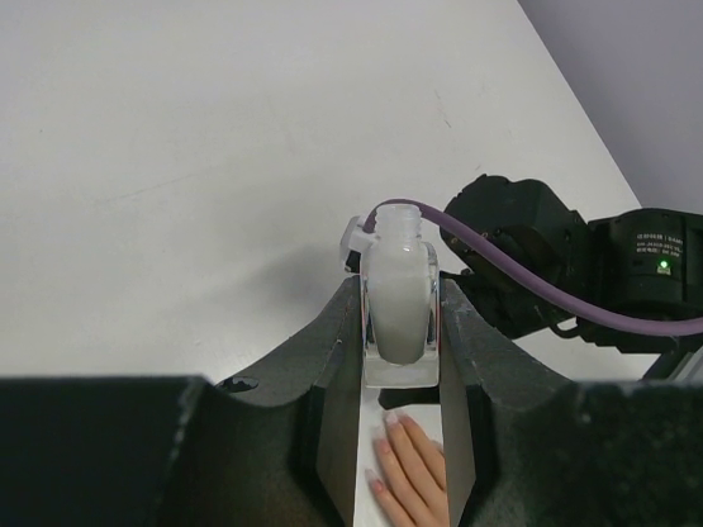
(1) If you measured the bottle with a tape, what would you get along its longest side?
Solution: I'd say 5.0 centimetres.
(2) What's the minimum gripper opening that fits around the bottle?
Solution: About 1.9 centimetres.
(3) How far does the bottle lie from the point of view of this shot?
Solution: It's about 12.4 centimetres away.
